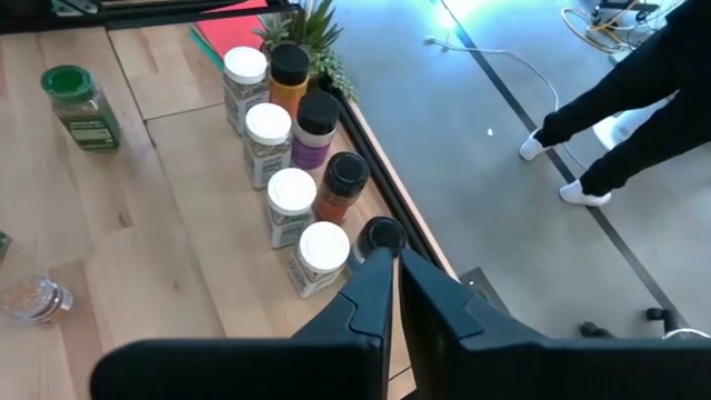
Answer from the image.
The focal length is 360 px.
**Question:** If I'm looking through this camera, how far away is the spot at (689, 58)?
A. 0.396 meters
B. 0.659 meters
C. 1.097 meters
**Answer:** C

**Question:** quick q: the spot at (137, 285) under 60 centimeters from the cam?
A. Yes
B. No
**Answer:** A

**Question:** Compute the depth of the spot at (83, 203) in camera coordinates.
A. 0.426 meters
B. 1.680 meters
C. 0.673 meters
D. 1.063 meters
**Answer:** A

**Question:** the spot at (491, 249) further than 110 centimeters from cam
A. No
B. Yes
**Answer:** B

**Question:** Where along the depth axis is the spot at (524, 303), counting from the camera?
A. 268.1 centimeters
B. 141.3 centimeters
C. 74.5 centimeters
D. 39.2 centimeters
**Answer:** B

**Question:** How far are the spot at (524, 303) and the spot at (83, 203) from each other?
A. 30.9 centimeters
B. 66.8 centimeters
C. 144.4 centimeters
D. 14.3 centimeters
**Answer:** C

